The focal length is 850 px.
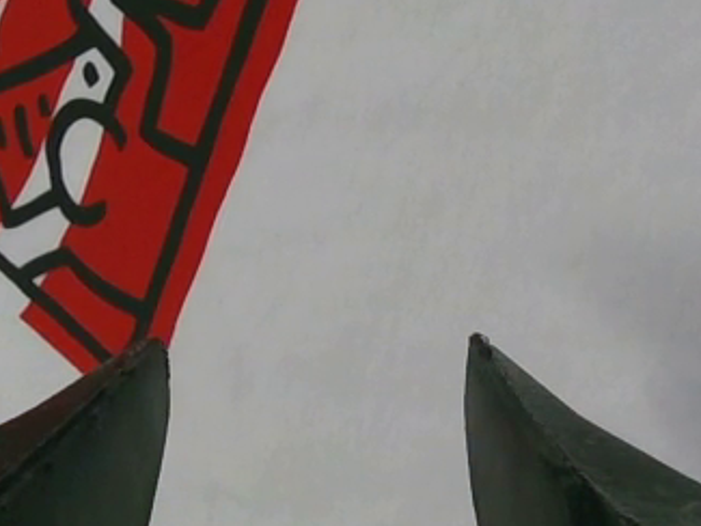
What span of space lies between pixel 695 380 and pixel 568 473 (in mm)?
117

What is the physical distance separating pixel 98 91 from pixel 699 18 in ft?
0.62

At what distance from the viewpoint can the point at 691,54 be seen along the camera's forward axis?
0.18 m

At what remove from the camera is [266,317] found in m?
0.25

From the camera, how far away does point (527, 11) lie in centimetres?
20.1

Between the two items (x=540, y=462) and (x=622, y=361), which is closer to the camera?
(x=540, y=462)

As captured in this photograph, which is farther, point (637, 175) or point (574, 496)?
point (637, 175)

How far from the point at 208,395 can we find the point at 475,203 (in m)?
0.11

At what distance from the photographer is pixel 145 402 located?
5.13 inches

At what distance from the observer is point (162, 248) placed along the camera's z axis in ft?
0.90

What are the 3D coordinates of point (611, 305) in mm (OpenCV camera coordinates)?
(61, 10, 199)

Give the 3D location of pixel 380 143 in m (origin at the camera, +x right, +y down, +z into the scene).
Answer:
(0.008, -0.032, 0.227)

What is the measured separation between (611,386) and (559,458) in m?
0.12

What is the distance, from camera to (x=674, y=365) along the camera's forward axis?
0.631 ft

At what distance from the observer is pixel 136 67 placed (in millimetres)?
271

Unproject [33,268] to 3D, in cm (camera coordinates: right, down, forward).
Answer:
(-11.6, 0.2, 30.9)

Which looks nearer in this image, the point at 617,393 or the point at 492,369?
the point at 492,369

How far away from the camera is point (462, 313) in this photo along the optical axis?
219 mm

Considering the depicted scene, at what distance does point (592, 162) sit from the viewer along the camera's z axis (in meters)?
0.20

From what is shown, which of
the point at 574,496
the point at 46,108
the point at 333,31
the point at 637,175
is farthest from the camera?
the point at 46,108

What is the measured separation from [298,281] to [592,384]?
0.09m

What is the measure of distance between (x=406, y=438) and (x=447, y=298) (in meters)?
0.04

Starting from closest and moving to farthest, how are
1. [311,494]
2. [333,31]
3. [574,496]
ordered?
[574,496]
[333,31]
[311,494]
